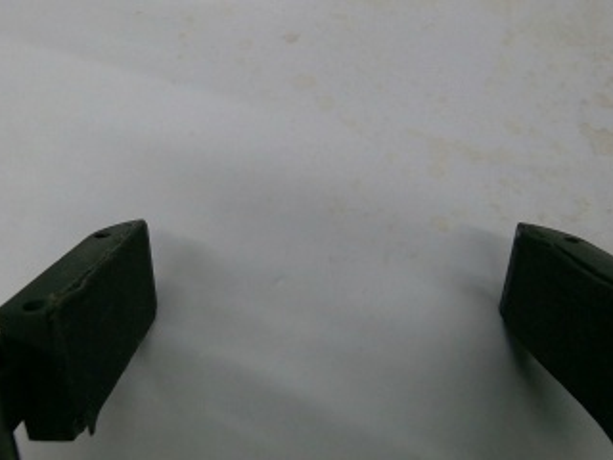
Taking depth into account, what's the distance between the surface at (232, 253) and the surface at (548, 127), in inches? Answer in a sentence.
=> The distance is about 4.0 in.
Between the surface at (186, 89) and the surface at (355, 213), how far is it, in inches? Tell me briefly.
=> Approximately 2.6 in.
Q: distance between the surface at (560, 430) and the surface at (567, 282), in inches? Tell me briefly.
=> About 1.5 in, straight-line.
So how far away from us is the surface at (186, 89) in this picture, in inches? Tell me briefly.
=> 5.1 in or so.
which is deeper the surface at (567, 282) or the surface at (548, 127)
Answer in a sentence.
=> I think the surface at (548, 127).
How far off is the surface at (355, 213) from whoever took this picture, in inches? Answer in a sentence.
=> Its depth is about 4.4 in.
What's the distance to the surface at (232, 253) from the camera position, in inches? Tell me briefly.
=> Looks like 4.2 in.
